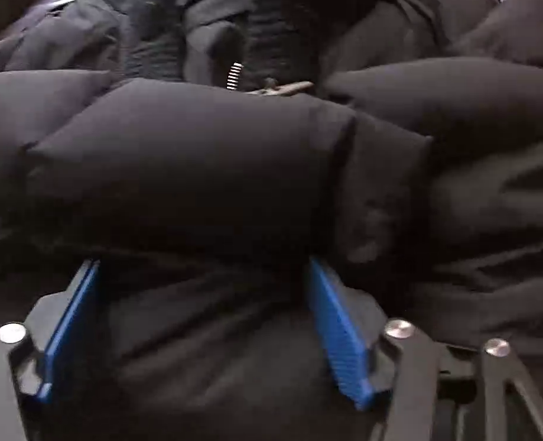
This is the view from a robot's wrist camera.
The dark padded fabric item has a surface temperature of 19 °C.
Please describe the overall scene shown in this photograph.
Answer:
The view is filled with dark, padded fabric that resembles a quilted garment, with a section of metallic zipper teeth visible near the top. Two gripper jaws with blue inner pads and grey linkages extend into the frame from the bottom. The image is slightly blurred.
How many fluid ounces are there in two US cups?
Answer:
16 US fluid ounces
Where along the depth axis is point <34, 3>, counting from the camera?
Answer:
36.6 cm
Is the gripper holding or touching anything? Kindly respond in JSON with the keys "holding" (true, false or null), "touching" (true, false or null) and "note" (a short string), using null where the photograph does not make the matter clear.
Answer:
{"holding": false, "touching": null, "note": "The jaws are open over dark padded fabric; contact with it cannot be confirmed."}
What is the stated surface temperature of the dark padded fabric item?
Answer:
The stated surface temperature of the dark padded fabric item is 19 °C.
